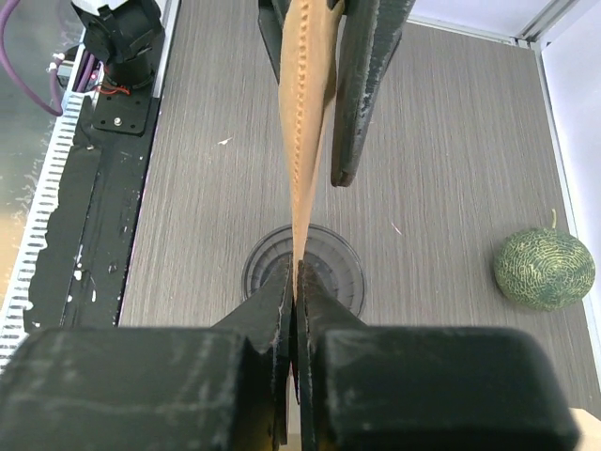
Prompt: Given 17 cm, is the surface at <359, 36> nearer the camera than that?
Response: Yes.

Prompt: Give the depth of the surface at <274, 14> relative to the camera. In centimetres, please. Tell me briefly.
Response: 15.1 cm or so.

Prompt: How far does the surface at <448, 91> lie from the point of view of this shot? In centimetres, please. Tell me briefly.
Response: Somewhere near 67.5 cm.

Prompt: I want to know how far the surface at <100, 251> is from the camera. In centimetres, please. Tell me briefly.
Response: The camera is 47.2 cm from the surface at <100, 251>.

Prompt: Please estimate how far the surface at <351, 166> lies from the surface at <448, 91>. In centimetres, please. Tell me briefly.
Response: 64.3 cm or so.

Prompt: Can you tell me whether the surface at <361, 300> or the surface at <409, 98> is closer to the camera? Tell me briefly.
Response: The closer one is the surface at <361, 300>.

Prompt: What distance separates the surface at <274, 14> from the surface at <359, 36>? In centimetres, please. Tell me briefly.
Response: Straight line: 5.7 cm.

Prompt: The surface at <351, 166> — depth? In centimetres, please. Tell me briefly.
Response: I'd say 12.9 cm.

